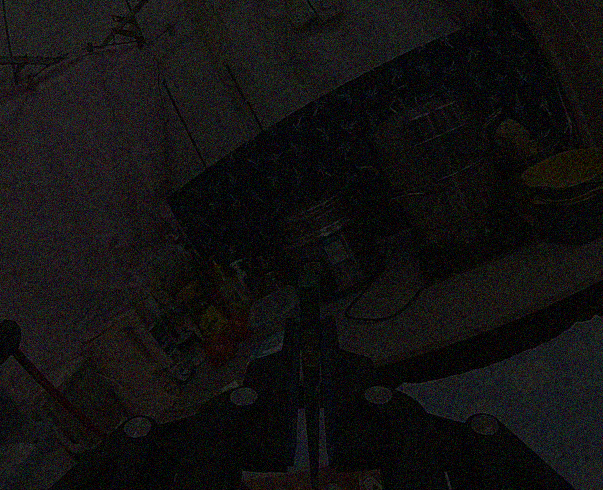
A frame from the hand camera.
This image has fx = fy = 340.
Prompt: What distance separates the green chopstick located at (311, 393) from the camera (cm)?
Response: 11.2 centimeters.

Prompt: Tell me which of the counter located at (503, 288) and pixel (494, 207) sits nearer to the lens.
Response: The counter located at (503, 288).

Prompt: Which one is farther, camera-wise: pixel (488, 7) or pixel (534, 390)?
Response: Pixel (488, 7).

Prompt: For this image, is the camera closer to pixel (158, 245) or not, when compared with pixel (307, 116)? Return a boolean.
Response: False

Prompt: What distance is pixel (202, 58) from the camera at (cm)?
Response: 117.3 centimeters.

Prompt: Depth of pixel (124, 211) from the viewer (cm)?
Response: 108.2 centimeters.

